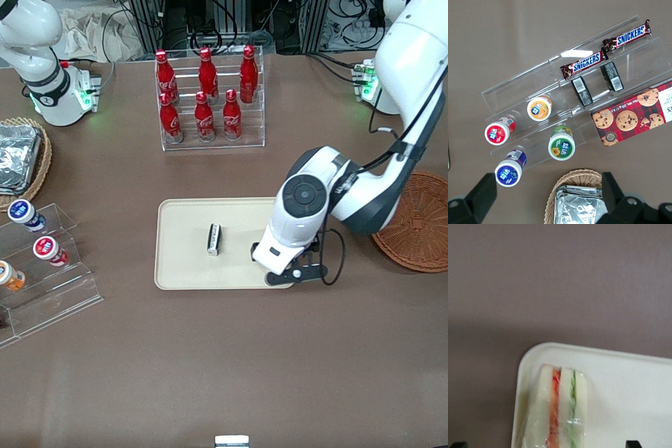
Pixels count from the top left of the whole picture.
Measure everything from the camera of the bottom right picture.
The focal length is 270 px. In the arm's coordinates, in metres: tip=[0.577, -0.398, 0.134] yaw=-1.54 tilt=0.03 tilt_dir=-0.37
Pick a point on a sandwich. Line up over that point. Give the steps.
Sandwich: pixel (555, 445)
Where the gripper would land: (568, 388)
Gap right in the picture ≈ -0.012 m
Gap up in the picture ≈ -0.045 m
Picture right, in the arm's axes = (cos(yaw), sin(yaw)) = (cos(-1.54), sin(-1.54)) = (0.031, -1.000)
Picture up, in the arm's axes = (-sin(yaw), cos(yaw)) = (1.000, 0.031)
Move = gap right × picture right + gap up × picture up = -0.012 × (0.031, -1.000) + (-0.045) × (1.000, 0.031) = (-0.045, 0.011) m
Goal = tip + move = (0.577, -0.398) + (-0.045, 0.011) = (0.532, -0.387) m
Distance to move = √((-0.045)² + 0.011²) = 0.046 m
Lined up to begin with (within 0.02 m)? 0.046 ≥ 0.02, so no
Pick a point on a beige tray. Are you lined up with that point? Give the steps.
Beige tray: pixel (670, 396)
Where the gripper would land: (568, 388)
Gap right in the picture ≈ 0.113 m
Gap up in the picture ≈ -0.011 m
Picture right, in the arm's axes = (cos(yaw), sin(yaw)) = (cos(-1.54), sin(-1.54)) = (0.031, -1.000)
Picture up, in the arm's axes = (-sin(yaw), cos(yaw)) = (1.000, 0.031)
Move = gap right × picture right + gap up × picture up = 0.113 × (0.031, -1.000) + (-0.011) × (1.000, 0.031) = (-0.007, -0.113) m
Goal = tip + move = (0.577, -0.398) + (-0.007, -0.113) = (0.570, -0.511) m
Distance to move = √((-0.007)² + (-0.113)²) = 0.113 m
Lined up (within 0.02 m)? 0.113 ≥ 0.02, so no
